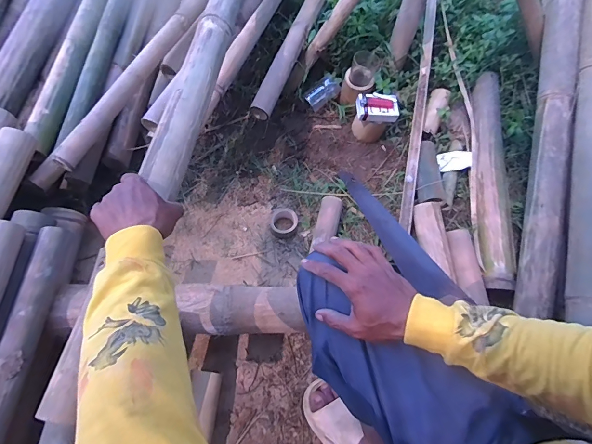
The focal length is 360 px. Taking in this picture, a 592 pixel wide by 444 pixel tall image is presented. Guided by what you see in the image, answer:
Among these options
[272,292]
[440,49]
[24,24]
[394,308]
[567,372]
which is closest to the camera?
[567,372]

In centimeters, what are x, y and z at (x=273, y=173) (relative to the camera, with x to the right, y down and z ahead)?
(-6.0, -12.8, 93.4)

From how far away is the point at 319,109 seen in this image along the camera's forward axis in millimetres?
1017

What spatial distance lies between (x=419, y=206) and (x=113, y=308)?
2.369 ft

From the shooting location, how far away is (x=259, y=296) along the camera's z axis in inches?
27.18

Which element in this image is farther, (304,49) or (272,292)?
(304,49)

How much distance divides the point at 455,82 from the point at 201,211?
0.757 meters

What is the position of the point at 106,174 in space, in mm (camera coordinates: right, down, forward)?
(-470, -118, 876)

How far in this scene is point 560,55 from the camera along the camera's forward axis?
800mm

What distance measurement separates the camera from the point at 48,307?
1.970ft

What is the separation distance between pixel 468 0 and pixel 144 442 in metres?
1.225

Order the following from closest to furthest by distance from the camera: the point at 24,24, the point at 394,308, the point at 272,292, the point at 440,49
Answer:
the point at 394,308, the point at 272,292, the point at 24,24, the point at 440,49

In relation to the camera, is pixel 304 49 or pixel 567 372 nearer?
pixel 567 372

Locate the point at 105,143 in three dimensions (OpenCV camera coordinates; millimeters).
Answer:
(-460, -191, 853)

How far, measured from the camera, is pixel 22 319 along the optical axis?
0.543 metres

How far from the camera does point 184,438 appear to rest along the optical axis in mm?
266

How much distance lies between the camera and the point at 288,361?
0.754 meters

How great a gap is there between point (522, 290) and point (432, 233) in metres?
0.208

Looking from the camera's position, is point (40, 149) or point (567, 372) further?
point (40, 149)

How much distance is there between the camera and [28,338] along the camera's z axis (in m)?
0.559

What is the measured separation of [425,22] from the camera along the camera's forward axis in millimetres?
985

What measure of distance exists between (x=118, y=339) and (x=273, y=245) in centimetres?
56.6

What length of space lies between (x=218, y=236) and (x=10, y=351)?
437mm
